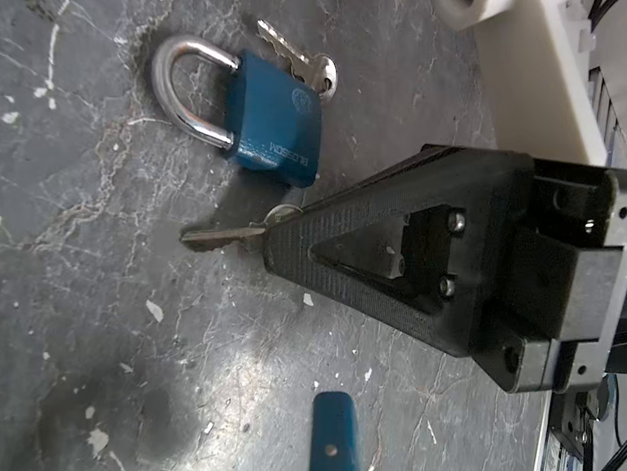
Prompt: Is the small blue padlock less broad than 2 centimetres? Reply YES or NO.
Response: NO.

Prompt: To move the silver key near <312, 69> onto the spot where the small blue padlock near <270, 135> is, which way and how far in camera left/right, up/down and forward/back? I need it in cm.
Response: 1.3 centimetres to the left, 3.5 centimetres down and 2.8 centimetres back.

